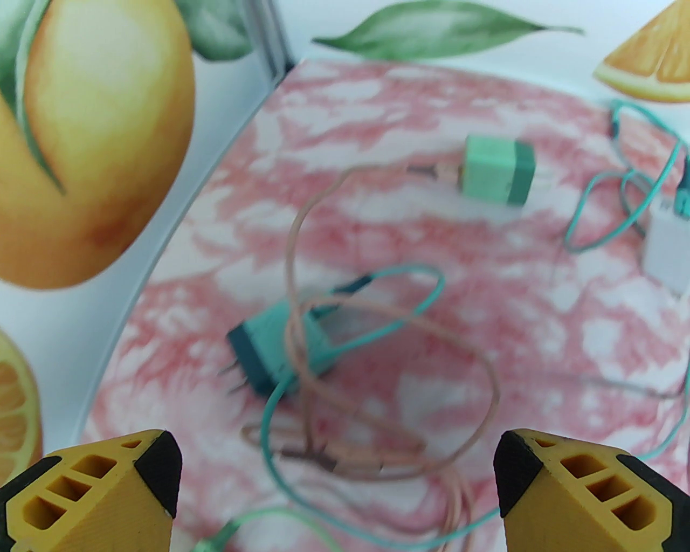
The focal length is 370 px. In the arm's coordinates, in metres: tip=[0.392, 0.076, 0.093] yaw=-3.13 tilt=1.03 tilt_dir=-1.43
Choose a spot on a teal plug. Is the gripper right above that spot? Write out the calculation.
Teal plug: at (499, 167)
Going straight down, the gripper lands at: (354, 457)
Gap right in the image ≈ 0.101 m
Gap up in the image ≈ 0.146 m
Image right, in the arm's axes = (cos(yaw), sin(yaw)) = (cos(-3.13), sin(-3.13)) = (-1.000, -0.012)
Image up, in the arm's axes = (-sin(yaw), cos(yaw)) = (0.012, -1.000)
Move = gap right * image right + gap up * image up = 0.101 * (-1.000, -0.012) + 0.146 * (0.012, -1.000) = (-0.099, -0.147) m
Goal = tip + move = (0.392, 0.076) + (-0.099, -0.147) = (0.293, -0.071) m
Distance to move = sqrt((-0.099)^2 + (-0.147)^2) = 0.177 m
Lined up (within 0.02 m)? 0.177 >= 0.02, so no
